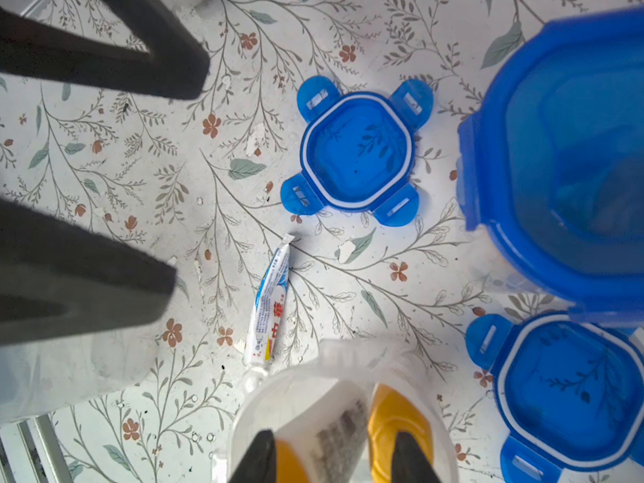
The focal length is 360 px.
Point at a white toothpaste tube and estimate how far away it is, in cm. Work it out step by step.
Pixel: (268, 308)
Edges: (256, 366), (284, 236)
Apparent size = √((284 - 256)² + (366 - 236)²) = 133 px
Physical size ≈ 9.1 cm
Distance from the camera = focal length · physical size / apparent size = 360 · 9.1 / 133 = 24.6 cm
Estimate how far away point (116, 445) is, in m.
0.286
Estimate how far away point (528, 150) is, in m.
0.108
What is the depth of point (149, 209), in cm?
31.0
